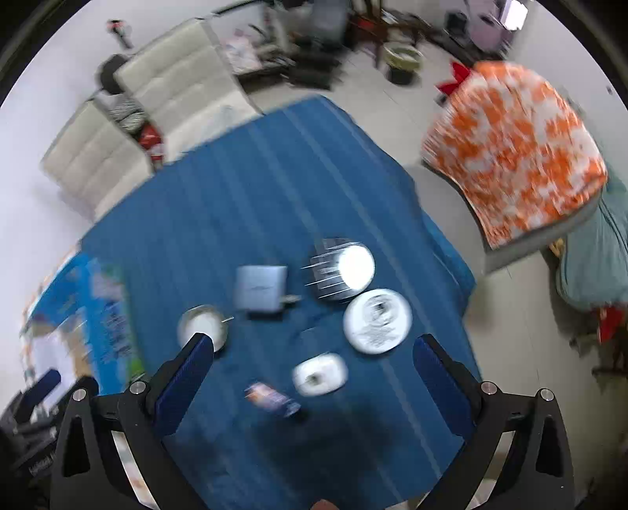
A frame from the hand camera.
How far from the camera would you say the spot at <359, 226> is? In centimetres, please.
30.6 centimetres
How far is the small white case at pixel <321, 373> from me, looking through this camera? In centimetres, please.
25.7 centimetres
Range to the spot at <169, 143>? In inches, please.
31.4 inches
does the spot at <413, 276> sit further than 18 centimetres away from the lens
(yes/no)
yes
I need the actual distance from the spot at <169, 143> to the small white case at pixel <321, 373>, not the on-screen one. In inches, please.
40.9 inches
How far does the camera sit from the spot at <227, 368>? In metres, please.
0.288 metres
